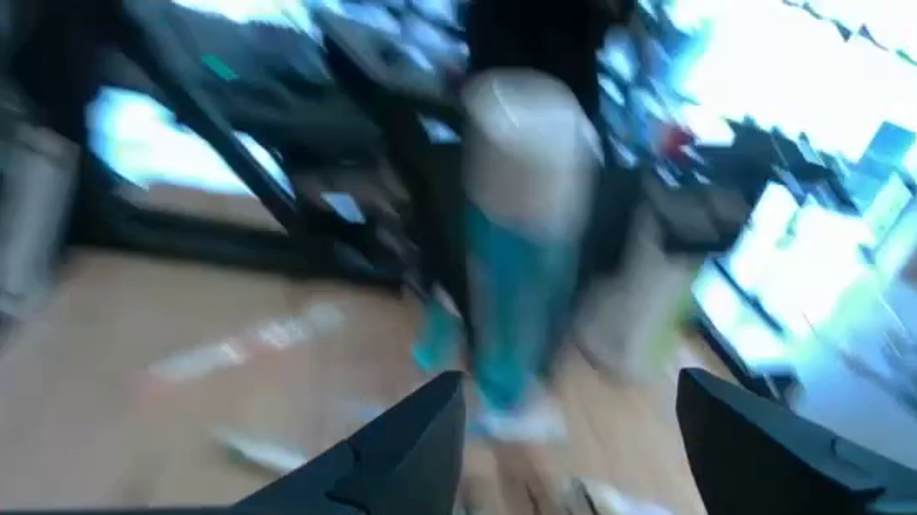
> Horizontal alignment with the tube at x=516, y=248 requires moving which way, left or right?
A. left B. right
A.
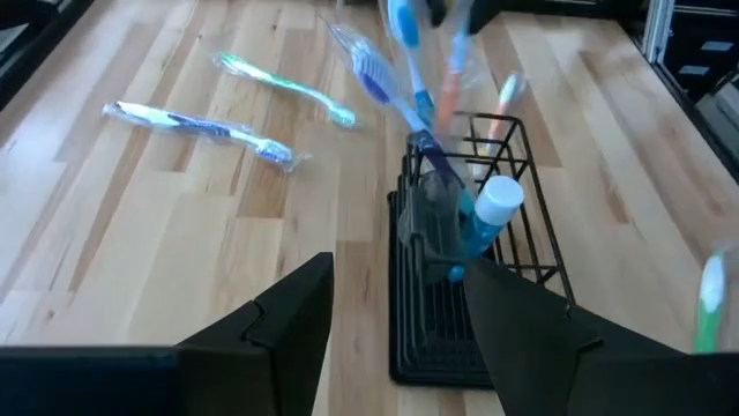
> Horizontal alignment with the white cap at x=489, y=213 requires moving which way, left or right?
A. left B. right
B.
